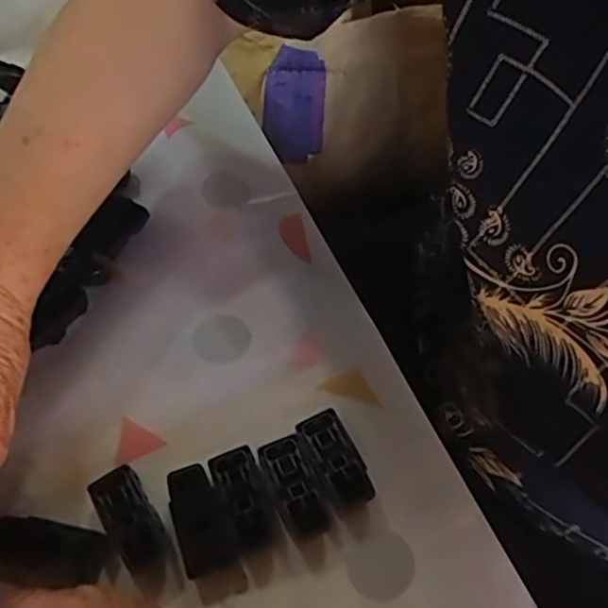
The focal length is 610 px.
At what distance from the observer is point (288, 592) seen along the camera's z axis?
296 millimetres

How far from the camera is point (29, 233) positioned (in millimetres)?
281

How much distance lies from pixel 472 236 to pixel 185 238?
0.173m

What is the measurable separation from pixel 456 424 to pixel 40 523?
25.3 cm

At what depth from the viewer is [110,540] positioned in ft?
0.958

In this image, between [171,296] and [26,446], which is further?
[171,296]

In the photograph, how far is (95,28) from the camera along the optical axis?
0.290 meters

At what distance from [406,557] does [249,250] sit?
0.196 metres

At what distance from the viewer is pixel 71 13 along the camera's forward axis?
299 millimetres

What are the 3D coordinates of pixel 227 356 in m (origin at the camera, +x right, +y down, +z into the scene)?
(-0.043, 0.030, 0.346)

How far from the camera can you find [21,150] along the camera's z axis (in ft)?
0.931

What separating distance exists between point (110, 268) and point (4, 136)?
100mm

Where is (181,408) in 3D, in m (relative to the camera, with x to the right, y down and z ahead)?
(-0.067, 0.057, 0.334)

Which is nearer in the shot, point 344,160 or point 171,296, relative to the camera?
point 171,296

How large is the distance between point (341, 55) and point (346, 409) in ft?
0.848

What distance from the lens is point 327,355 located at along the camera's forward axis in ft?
1.151

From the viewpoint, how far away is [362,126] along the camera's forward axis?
485 millimetres

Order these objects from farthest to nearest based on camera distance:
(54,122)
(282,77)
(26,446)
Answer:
(282,77) > (26,446) > (54,122)

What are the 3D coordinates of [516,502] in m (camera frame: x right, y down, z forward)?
(0.131, 0.122, 0.377)

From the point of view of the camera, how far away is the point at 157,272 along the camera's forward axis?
36.6 centimetres

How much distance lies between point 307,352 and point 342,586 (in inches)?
4.83

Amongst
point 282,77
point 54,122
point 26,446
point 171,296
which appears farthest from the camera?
point 282,77

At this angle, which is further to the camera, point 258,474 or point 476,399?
point 476,399
